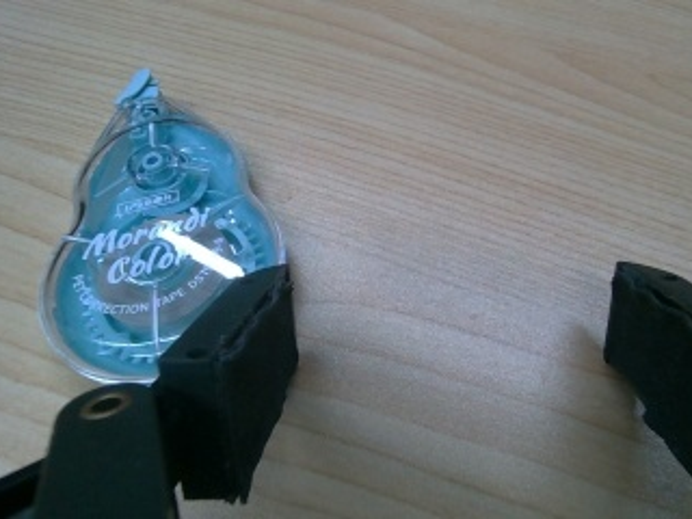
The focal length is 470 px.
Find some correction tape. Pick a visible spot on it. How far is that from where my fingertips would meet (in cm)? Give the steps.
Where the fingertips would meet: at (447, 286), depth: about 11.2 cm
Correction tape: at (174, 232), depth: about 10.4 cm
Ahead = object depth - fingertip depth = 10.4 - 11.2 = -0.8 cm
Right of the fingertips: about -6.1 cm
Down from the fingertips: about -1.2 cm
Distance = sqrt(ahead^2 + right^2 + down^2) = sqrt((-0.8)^2 + (-6.1)^2 + (-1.2)^2) = 6.3 cm
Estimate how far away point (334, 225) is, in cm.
12.4
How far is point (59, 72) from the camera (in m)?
0.155
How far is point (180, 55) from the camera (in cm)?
15.9
